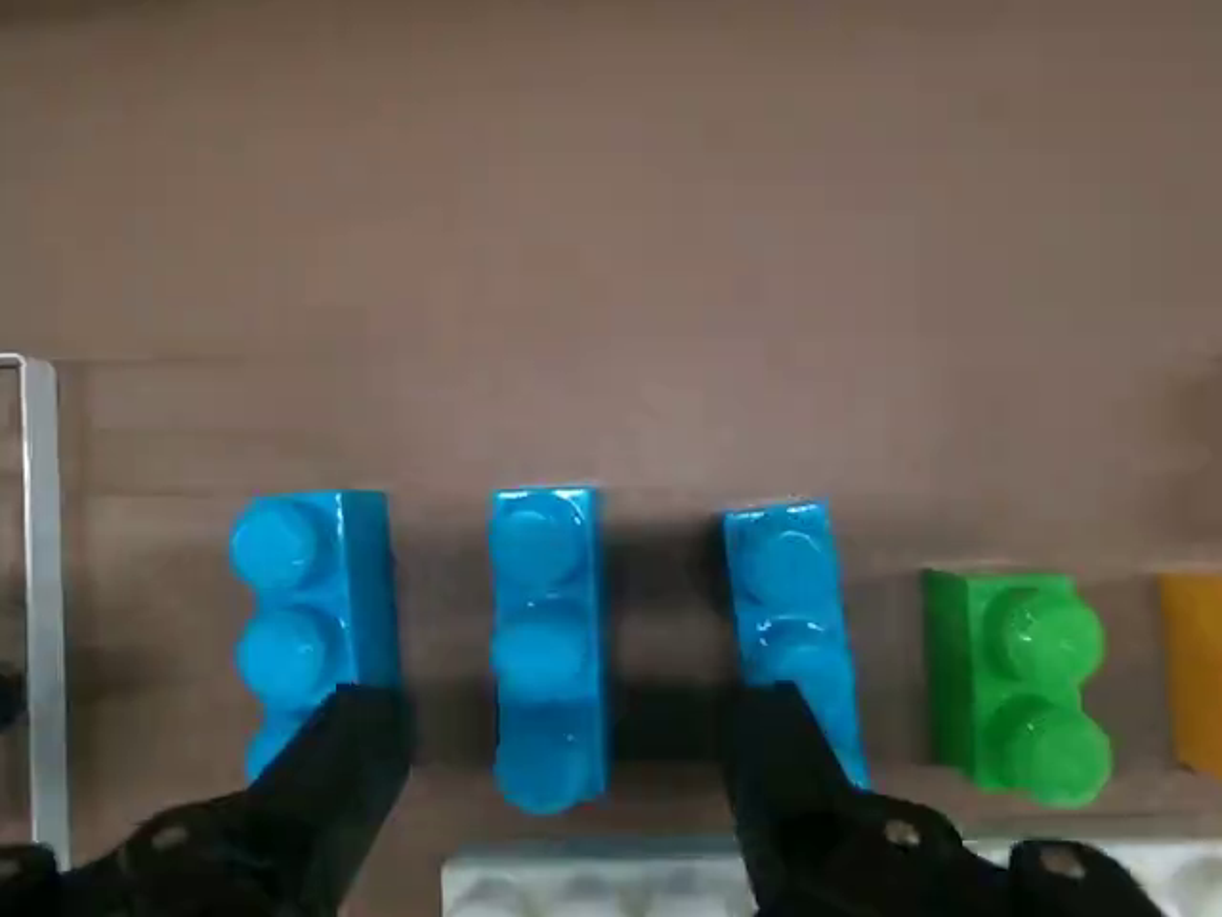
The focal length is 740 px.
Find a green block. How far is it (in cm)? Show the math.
Pixel: (1012, 679)
Edge pixels: (1011, 574), (1025, 795)
Size in pixels = sqrt((1025 - 1011)^2 + (795 - 574)^2) = 221 px
Real size: about 6.1 cm
Distance = focal length * real size / size in pixels = 740 * 6.1 / 221 = 20.4 cm
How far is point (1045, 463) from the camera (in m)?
0.253
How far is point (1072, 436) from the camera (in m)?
0.253
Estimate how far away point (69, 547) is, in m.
0.275
